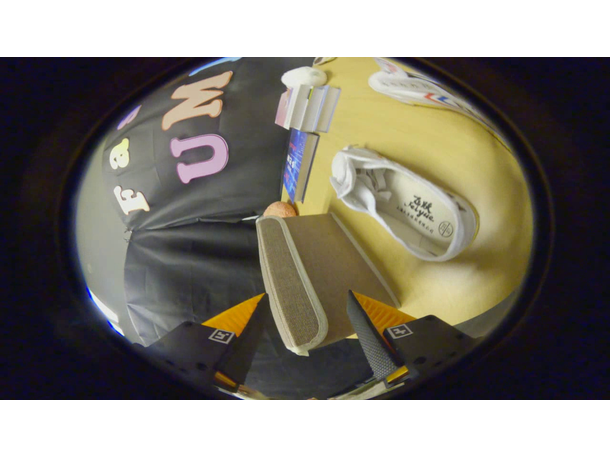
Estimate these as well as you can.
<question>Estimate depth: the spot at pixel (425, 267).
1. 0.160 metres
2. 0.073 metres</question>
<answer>1. 0.160 metres</answer>
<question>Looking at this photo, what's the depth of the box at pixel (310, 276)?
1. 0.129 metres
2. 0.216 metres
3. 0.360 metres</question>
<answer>2. 0.216 metres</answer>
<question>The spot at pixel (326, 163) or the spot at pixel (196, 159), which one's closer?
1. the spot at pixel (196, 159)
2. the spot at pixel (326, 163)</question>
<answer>2. the spot at pixel (326, 163)</answer>
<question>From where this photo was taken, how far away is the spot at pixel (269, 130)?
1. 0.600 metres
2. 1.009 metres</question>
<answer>1. 0.600 metres</answer>
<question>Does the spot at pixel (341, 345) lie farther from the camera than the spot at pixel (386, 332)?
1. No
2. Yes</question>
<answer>2. Yes</answer>
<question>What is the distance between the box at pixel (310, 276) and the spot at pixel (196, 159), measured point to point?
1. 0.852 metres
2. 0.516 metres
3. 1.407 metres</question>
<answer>1. 0.852 metres</answer>
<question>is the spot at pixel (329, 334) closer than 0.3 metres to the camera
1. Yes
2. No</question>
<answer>1. Yes</answer>
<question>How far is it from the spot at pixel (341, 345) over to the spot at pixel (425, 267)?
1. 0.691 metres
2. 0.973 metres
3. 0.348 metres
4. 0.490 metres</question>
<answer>1. 0.691 metres</answer>
